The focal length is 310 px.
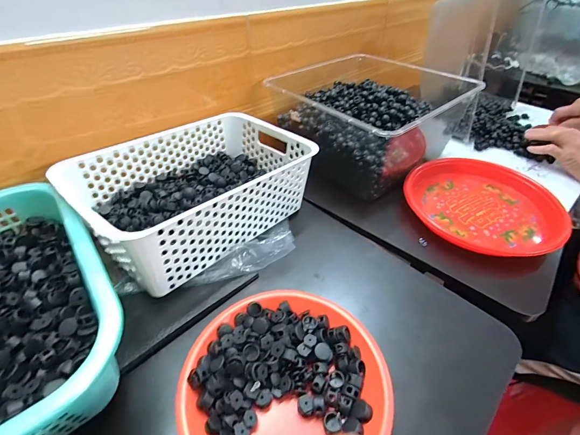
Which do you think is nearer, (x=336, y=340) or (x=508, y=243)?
(x=336, y=340)

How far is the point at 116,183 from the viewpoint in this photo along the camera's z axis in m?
0.446

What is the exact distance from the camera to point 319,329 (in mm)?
334

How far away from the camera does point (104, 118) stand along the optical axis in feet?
1.425

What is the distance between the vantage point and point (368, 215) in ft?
2.006

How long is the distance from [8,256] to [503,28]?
1705 millimetres

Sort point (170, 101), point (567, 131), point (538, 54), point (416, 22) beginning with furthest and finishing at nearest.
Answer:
point (538, 54)
point (416, 22)
point (567, 131)
point (170, 101)

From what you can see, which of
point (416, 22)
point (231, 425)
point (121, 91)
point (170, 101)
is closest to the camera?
point (231, 425)

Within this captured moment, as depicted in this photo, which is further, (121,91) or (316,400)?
(121,91)

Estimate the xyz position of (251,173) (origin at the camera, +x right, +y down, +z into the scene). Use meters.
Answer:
(-0.066, -0.077, 0.530)

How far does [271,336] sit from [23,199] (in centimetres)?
33.3

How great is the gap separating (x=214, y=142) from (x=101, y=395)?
1.318 ft

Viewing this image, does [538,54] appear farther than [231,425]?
Yes

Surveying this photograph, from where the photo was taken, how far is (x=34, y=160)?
1.311 ft

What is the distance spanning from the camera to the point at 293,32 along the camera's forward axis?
0.599 metres

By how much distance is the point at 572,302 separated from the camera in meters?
0.592

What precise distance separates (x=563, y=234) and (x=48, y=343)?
642mm

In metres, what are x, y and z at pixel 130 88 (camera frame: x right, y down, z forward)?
(-0.227, -0.185, 0.438)

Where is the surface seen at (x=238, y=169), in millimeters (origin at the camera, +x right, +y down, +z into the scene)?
(-86, -81, 512)

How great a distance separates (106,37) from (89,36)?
20mm

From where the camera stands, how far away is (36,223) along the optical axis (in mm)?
371

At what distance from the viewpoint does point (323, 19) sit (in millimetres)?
630

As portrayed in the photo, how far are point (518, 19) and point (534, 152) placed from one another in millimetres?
881
